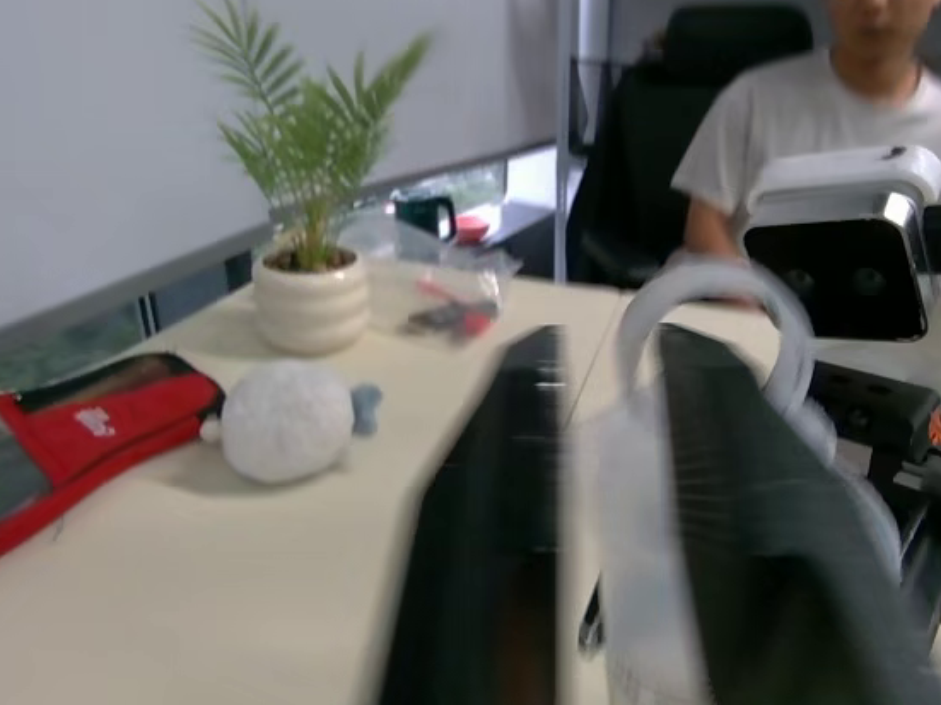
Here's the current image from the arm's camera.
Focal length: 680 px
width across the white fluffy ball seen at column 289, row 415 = 7.4 cm
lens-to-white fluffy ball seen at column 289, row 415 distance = 39.3 cm
